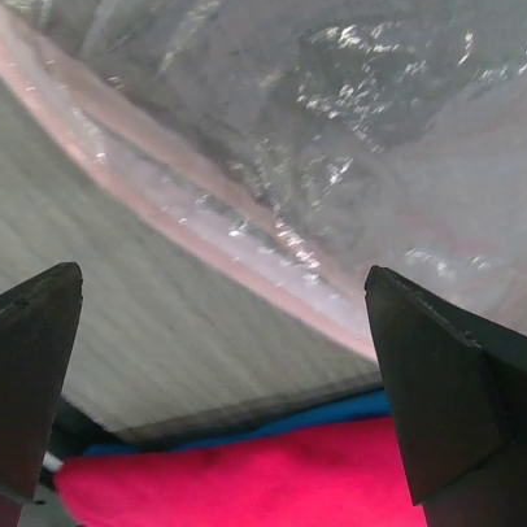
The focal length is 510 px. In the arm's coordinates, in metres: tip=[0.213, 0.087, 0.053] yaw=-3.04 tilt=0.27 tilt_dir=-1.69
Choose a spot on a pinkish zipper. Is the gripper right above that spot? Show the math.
Pinkish zipper: at (164, 183)
Where the gripper would land: (216, 200)
Gap right in the picture: about -0.018 m
Gap up in the picture: about 0.008 m
Picture right, in the arm's axes = (cos(yaw), sin(yaw)) = (cos(-3.04), sin(-3.04)) = (-0.995, -0.101)
Picture up, in the arm's axes = (-sin(yaw), cos(yaw)) = (0.101, -0.995)
Move = gap right * picture right + gap up * picture up = -0.018 * (-0.995, -0.101) + 0.008 * (0.101, -0.995) = (0.019, -0.006) m
Target = tip + move = (0.213, 0.087) + (0.019, -0.006) = (0.232, 0.081) m
Distance to move = sqrt(0.019^2 + (-0.006)^2) = 0.01992 m
Lined up (within 0.02 m)? 0.01992 < 0.02, so yes
